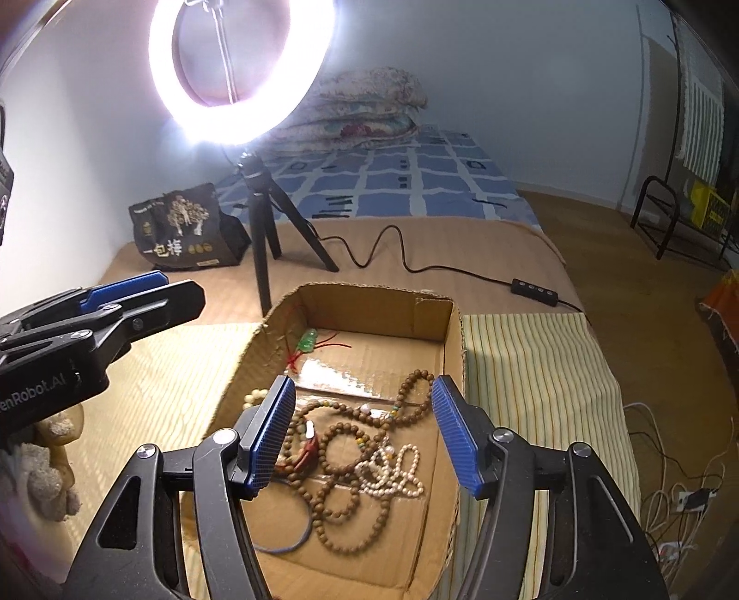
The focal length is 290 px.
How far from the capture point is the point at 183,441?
22.8 centimetres

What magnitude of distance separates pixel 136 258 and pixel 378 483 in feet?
2.28

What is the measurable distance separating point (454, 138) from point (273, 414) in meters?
1.33

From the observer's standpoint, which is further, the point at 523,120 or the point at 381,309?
the point at 523,120

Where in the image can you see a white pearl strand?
(393,471)

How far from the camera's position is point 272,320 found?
0.26m

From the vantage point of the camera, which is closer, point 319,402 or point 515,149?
point 319,402

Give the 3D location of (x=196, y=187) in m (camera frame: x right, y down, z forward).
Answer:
(-0.255, -0.182, 0.352)

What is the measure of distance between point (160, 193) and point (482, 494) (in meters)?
0.97

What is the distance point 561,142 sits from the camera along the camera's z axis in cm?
109.9

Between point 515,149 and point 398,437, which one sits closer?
point 398,437

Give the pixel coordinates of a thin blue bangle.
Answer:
[296,545]

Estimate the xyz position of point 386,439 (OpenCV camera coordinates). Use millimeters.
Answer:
(19, 109, 216)

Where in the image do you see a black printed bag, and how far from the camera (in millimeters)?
(185, 231), 403 millimeters

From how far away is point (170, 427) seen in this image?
0.24m

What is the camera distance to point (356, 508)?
17.7 centimetres

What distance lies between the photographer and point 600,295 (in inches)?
29.87

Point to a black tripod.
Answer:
[268,231]

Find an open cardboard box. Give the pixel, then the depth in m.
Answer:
(455, 333), 0.234 m

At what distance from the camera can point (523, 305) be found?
1.057 feet

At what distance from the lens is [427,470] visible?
198 mm

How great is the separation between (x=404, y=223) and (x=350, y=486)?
417mm
